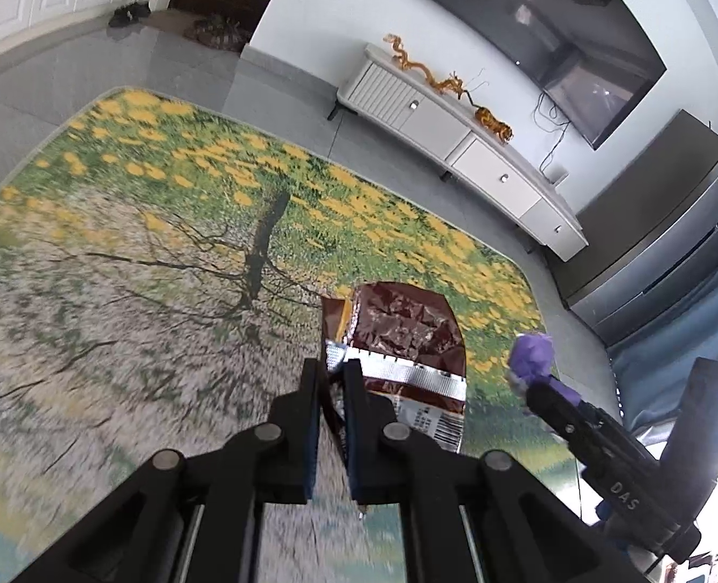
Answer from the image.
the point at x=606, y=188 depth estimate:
180.1 cm
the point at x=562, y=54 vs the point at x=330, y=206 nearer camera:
the point at x=330, y=206
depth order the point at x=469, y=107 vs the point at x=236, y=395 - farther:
the point at x=469, y=107
